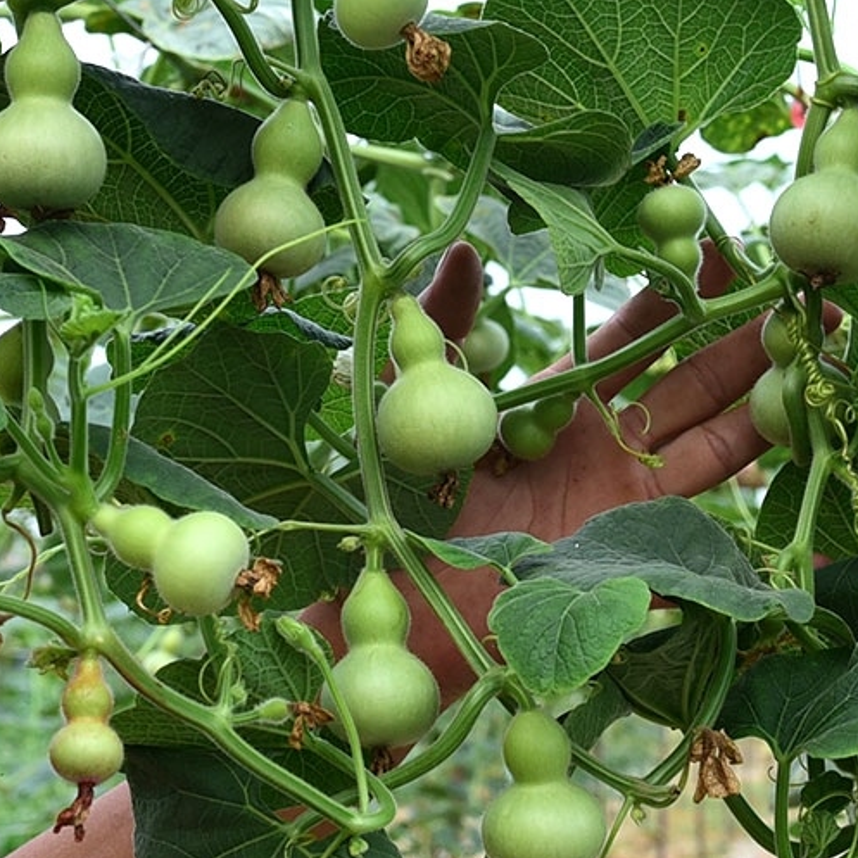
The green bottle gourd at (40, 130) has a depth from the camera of 94.3 cm.
